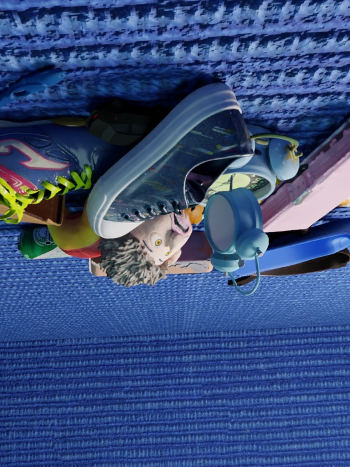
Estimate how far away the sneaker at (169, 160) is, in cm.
61.1
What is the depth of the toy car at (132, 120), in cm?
59.4
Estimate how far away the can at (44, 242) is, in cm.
97.5
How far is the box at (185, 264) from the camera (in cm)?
104.9
